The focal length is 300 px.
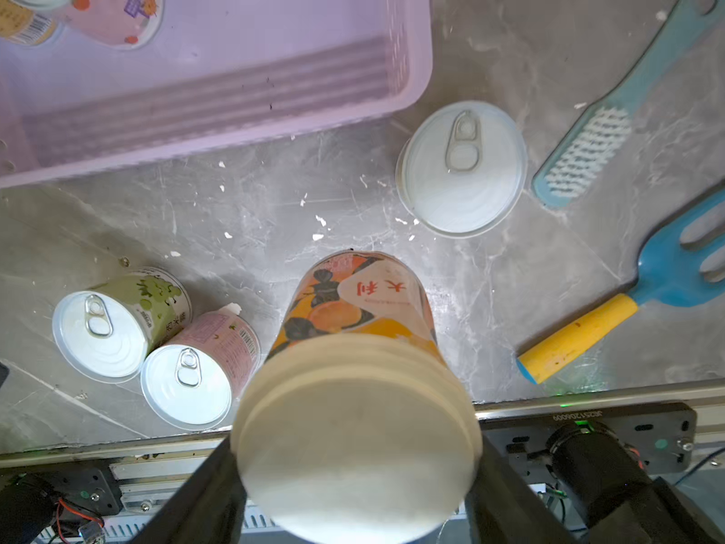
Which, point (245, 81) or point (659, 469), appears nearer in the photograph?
point (245, 81)

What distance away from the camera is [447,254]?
0.885ft

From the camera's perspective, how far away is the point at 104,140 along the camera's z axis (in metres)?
0.25

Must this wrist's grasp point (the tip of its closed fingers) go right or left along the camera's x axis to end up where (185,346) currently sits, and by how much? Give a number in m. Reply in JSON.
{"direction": "left", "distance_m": 0.134}

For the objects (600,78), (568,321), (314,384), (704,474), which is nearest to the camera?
(314,384)

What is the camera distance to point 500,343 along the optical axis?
0.959ft

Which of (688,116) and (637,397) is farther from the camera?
(637,397)

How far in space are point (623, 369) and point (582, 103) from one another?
226 millimetres

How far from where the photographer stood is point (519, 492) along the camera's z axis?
2.76 inches

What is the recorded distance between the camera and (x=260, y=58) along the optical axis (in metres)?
0.23

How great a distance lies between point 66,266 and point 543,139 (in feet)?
1.43

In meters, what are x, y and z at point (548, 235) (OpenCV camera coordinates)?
(0.155, -0.029, 0.263)

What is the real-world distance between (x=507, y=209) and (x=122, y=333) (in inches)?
11.55

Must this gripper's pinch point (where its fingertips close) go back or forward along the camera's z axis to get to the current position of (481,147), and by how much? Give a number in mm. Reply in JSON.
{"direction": "forward", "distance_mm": 94}

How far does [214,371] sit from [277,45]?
0.24 m

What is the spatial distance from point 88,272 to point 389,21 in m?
0.34

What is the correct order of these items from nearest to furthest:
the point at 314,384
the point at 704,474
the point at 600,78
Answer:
the point at 314,384, the point at 600,78, the point at 704,474

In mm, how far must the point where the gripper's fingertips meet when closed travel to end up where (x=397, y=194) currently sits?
198

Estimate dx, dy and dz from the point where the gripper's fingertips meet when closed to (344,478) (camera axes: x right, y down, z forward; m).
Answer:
(-0.001, -0.003, -0.020)

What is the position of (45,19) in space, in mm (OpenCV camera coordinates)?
(-235, -174, 215)

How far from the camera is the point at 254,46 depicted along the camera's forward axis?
22.7 centimetres

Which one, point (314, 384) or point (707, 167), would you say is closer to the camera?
point (314, 384)

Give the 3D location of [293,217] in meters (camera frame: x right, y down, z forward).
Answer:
(-0.060, -0.044, 0.264)

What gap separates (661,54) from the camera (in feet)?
0.74

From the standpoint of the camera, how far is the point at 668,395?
0.30 metres

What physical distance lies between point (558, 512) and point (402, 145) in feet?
1.07

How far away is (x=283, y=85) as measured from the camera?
23.4 cm
